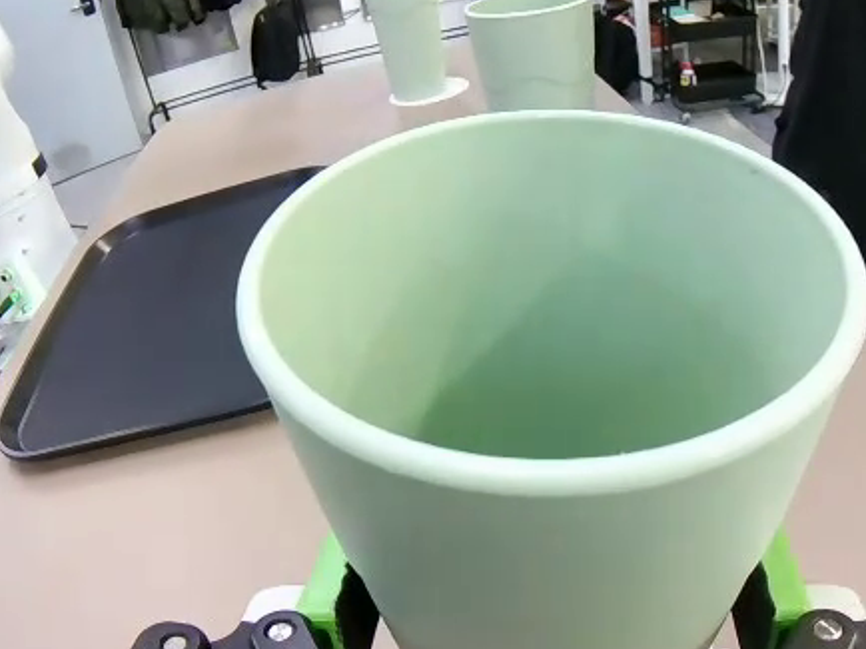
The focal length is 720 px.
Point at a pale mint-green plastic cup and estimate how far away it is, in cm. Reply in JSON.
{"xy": [531, 32], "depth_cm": 43.1}
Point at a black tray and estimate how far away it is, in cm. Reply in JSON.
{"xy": [138, 356], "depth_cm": 45.6}
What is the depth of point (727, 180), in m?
0.106
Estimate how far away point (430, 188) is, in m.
0.115
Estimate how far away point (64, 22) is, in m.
3.239
